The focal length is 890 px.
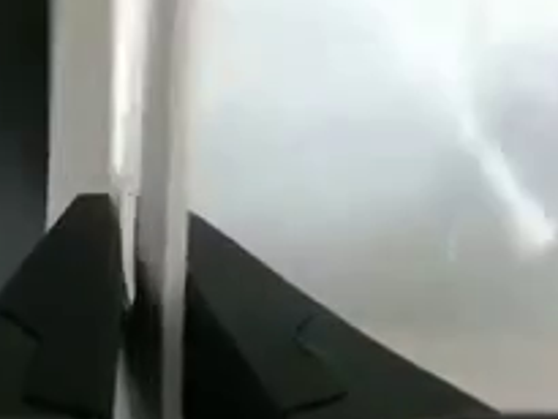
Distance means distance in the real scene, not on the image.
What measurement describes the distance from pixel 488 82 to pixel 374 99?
27 millimetres

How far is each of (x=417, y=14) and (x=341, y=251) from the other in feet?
0.171

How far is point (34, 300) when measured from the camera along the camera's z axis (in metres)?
0.076

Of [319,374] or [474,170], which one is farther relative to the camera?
[474,170]

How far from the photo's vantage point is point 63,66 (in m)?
0.168

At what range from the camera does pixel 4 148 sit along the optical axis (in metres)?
0.175

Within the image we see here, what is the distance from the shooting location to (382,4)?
0.191 meters

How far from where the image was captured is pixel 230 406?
75mm

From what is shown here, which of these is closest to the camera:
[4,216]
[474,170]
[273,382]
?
[273,382]

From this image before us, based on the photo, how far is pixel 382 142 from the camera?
19.7 centimetres

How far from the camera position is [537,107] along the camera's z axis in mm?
212

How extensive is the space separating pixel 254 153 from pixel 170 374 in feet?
0.321

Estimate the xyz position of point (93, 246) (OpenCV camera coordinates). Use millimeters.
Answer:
(-18, 4, 88)

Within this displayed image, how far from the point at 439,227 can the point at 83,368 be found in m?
0.149

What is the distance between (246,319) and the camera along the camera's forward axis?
77 mm

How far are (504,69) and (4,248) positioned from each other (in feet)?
0.375

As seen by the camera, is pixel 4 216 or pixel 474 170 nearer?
pixel 4 216

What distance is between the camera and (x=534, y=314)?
0.724 feet

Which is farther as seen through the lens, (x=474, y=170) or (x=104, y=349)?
(x=474, y=170)

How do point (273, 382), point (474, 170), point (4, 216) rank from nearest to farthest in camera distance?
point (273, 382), point (4, 216), point (474, 170)

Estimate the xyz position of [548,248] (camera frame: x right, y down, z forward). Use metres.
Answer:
(0.058, 0.008, 0.220)

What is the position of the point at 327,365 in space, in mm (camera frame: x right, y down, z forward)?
(3, 12, 71)
